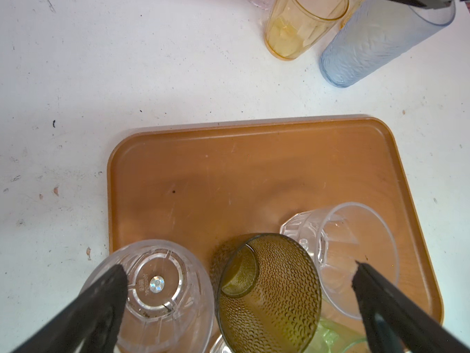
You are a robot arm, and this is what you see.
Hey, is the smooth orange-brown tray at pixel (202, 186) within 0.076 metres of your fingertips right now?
no
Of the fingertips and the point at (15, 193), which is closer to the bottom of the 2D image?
the fingertips
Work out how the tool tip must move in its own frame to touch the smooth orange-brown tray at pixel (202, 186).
0.040 metres to the left, 0.066 metres down and 0.153 metres forward
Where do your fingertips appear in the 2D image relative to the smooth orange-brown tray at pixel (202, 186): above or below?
below
